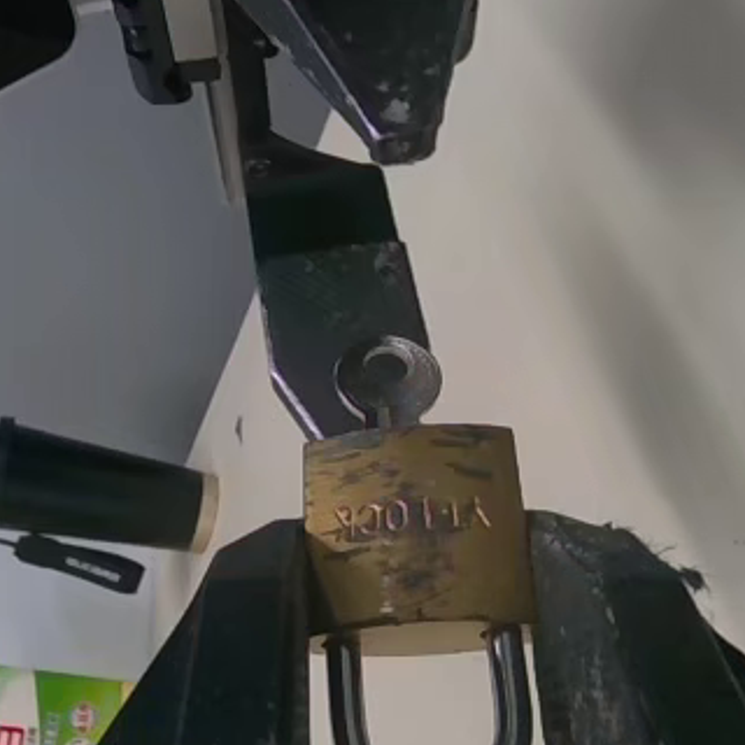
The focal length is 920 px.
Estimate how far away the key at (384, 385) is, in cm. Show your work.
True size ≈ 1.3 cm
Endpoints: (356, 408), (428, 352)
Size in pixels = sqrt((428 - 356)^2 + (408 - 352)^2) = 91 px
Depth = focal length * true size / size in pixels = 920 * 1.3 / 91 = 13.1 cm
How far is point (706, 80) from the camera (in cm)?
22.6
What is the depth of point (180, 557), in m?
0.67
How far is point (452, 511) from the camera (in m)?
0.09
